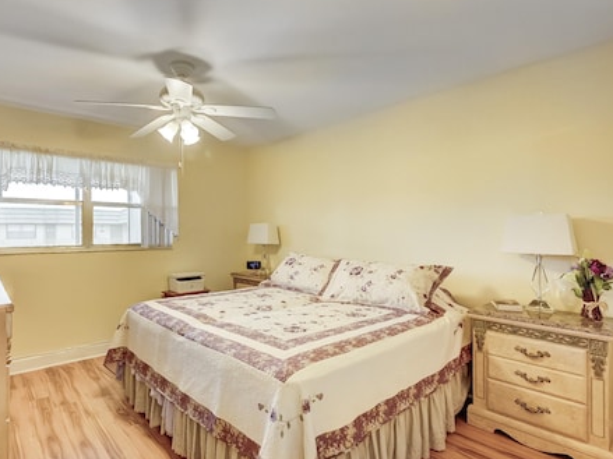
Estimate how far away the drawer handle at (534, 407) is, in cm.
215.0
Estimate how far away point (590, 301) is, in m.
2.146
